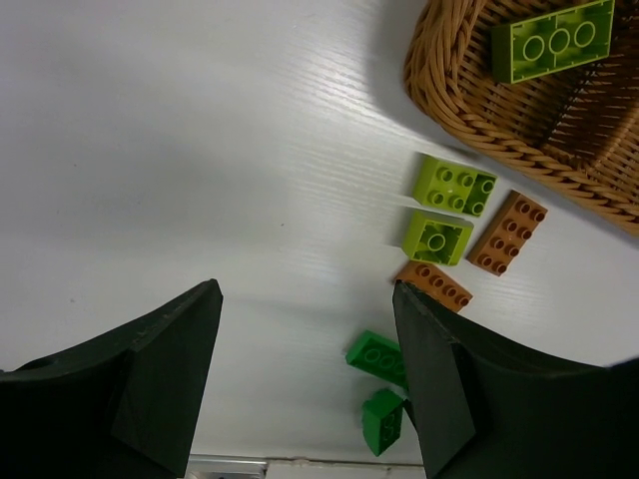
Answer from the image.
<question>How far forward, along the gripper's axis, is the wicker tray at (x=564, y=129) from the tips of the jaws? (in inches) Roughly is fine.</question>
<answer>5</answer>
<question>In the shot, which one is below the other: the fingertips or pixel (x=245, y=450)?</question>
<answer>Pixel (x=245, y=450).</answer>
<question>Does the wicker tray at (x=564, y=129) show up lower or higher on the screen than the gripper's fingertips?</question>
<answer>Higher.</answer>
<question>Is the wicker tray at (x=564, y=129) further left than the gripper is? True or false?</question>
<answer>False.</answer>
